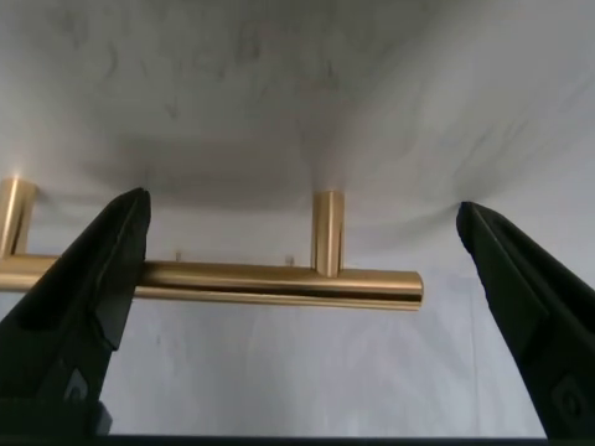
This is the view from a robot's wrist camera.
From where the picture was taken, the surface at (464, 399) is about 21 in away.
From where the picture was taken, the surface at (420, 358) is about 22 in away.
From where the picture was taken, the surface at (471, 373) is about 22 in away.
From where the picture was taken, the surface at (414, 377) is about 21 in away.
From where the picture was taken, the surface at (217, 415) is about 20 in away.
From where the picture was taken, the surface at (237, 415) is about 20 in away.
